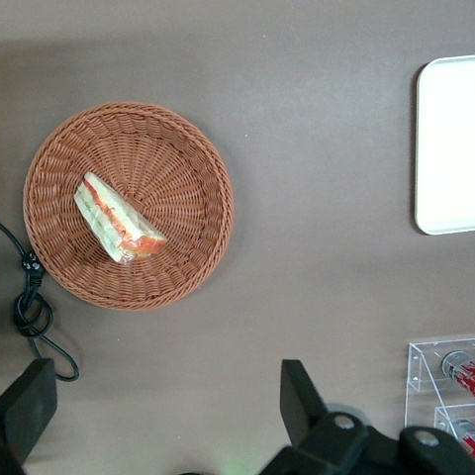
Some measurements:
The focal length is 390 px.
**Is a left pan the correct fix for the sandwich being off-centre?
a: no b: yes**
b: yes

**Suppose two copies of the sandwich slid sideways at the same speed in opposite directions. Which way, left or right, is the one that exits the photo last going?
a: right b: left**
a: right

